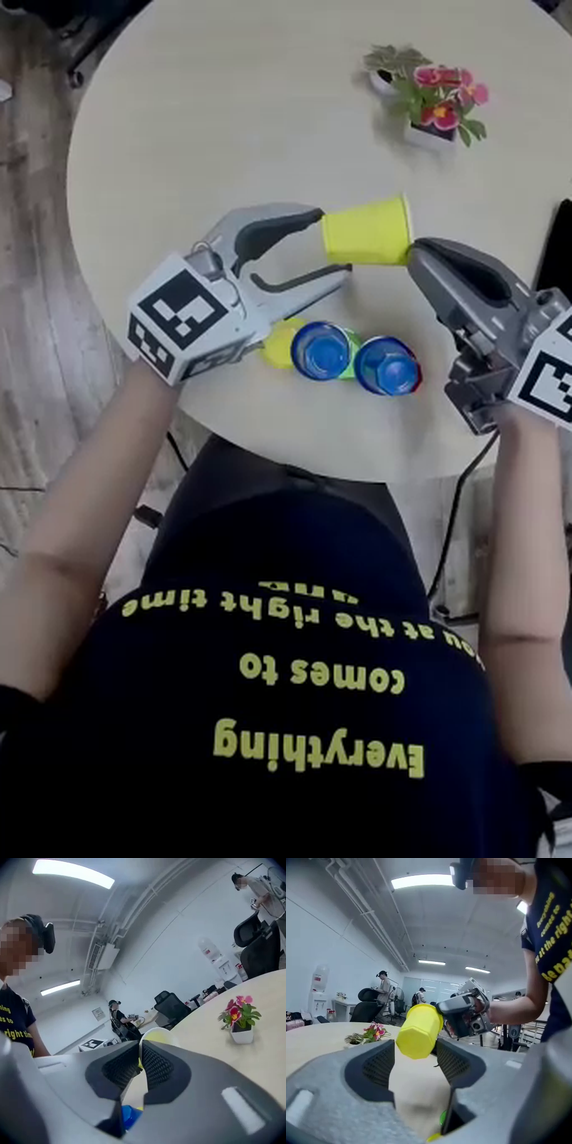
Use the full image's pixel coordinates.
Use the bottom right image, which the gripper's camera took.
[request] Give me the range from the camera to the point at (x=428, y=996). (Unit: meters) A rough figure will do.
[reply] around 4.62 meters
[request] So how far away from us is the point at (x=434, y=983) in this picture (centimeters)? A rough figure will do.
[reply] around 469 centimeters
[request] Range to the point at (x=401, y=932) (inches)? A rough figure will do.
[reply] around 106 inches
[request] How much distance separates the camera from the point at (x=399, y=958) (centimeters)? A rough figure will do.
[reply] around 326 centimeters
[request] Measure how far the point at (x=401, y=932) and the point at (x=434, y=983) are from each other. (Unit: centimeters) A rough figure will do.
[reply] around 303 centimeters
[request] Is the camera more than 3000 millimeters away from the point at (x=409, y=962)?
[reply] yes
